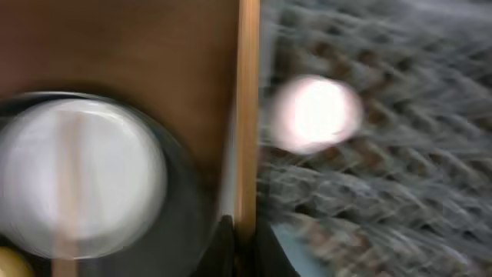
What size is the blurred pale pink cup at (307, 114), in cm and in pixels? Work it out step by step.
Actual size ≈ 11.7 cm
Opposite edges: (270, 114), (363, 114)
Size in the image = 363 − 270 = 93 px
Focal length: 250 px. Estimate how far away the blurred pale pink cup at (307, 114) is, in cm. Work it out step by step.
Depth = focal length × actual size / size in the image = 250 × 11.7 / 93 = 31.5 cm
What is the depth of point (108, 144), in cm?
31.4
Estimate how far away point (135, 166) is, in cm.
31.2
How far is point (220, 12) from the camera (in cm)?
33.8
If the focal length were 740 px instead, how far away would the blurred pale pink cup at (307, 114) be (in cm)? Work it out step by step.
Depth = focal length × actual size / size in the image = 740 × 11.7 / 93 = 93.1 cm
